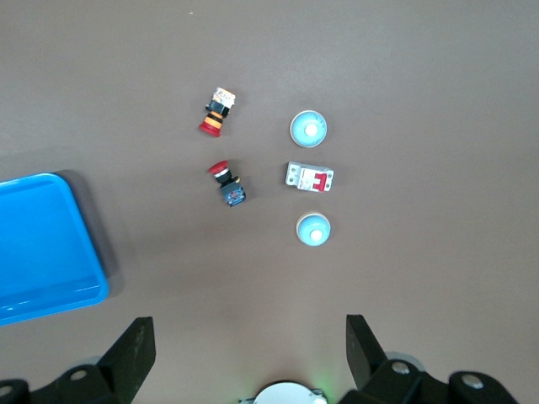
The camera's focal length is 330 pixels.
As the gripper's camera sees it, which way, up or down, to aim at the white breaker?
up

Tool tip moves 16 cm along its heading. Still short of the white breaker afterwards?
yep

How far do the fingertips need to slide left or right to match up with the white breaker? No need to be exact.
right 9 cm

